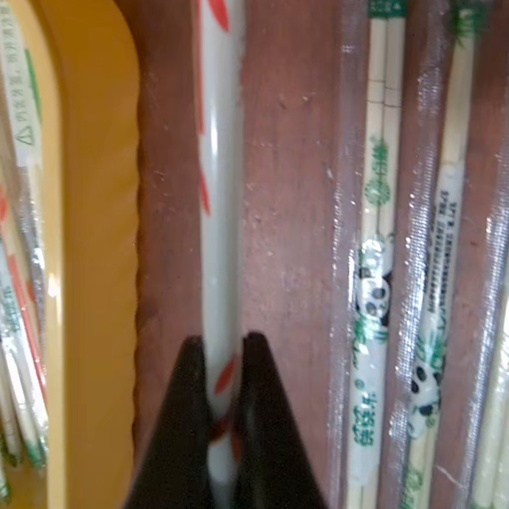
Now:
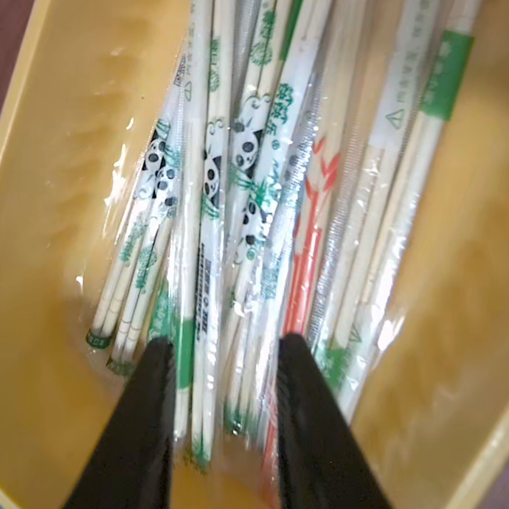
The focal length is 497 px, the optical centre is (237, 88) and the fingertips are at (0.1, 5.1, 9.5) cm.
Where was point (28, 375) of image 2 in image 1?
out of view
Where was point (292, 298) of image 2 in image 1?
[24, 321]
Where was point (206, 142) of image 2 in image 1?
out of view
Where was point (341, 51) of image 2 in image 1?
out of view
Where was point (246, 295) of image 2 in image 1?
out of view
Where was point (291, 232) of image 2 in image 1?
[6, 265]
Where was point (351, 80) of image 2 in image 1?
out of view
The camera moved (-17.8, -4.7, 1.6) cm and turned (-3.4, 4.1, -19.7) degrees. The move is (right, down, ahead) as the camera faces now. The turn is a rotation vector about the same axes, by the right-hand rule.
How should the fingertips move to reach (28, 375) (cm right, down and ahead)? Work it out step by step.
Match in image 1: out of view, so can't triangulate
Depth by eye ≈ 19.9 cm
Right of the camera ≈ -8.4 cm
Down from the camera ≈ 10.8 cm
Offset = (right, down, depth) - fingertips = (-8.4, 10.8, 19.9) - (0.1, 5.1, 9.5) = (-8.5, 5.7, 10.4) cm
Between the fingers? no
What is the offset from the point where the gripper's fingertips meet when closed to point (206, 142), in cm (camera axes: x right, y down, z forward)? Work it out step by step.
Match in image 1: out of view, so can't triangulate
Depth by eye ≈ 18.0 cm
Right of the camera ≈ -1.1 cm
Down from the camera ≈ 1.8 cm
Offset = (right, down, depth) - fingertips = (-1.1, 1.8, 18.0) - (0.1, 5.1, 9.5) = (-1.2, -3.3, 8.5) cm
Between the fingers? no
